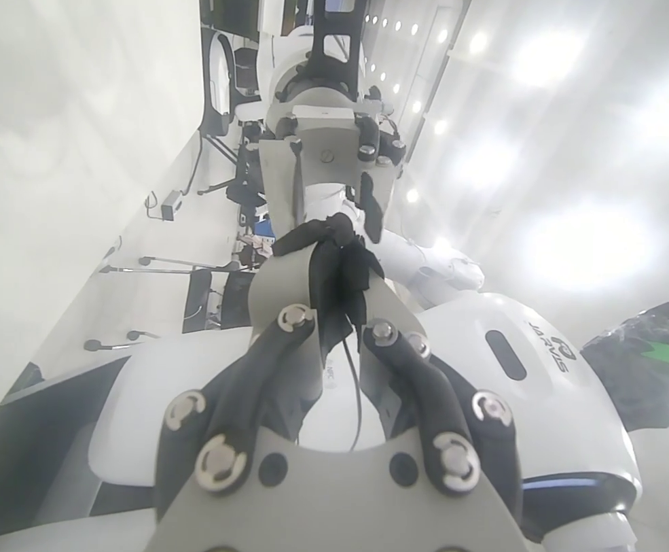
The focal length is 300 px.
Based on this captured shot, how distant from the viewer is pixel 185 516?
0.06 metres

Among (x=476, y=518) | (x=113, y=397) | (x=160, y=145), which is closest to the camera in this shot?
(x=476, y=518)

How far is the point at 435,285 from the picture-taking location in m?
0.56

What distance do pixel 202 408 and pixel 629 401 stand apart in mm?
621

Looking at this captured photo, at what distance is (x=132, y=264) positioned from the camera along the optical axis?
6.470 ft

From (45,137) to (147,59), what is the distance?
20.6 centimetres

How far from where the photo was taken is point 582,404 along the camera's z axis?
0.34 m

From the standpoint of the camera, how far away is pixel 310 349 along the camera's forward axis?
93 millimetres

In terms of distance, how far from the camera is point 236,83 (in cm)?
232.3

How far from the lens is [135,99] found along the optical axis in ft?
1.15

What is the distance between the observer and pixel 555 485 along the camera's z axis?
32.7 cm

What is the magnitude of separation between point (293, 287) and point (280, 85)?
18.5 centimetres

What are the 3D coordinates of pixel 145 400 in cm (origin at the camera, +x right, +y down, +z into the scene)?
(-19.2, 12.3, 32.9)

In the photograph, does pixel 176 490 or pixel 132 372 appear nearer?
pixel 176 490

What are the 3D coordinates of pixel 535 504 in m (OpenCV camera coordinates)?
(0.217, 0.242, 0.338)

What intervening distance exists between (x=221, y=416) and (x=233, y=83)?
9.086 ft

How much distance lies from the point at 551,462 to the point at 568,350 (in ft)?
0.46

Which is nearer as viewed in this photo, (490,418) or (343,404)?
(490,418)

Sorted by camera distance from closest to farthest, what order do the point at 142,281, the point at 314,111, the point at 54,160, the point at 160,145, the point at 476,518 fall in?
1. the point at 476,518
2. the point at 314,111
3. the point at 54,160
4. the point at 160,145
5. the point at 142,281

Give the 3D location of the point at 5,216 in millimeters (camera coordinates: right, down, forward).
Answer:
(-221, -42, 210)

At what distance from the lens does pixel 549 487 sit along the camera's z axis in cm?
33.0

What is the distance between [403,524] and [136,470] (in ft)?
1.09

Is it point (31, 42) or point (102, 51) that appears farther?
point (102, 51)
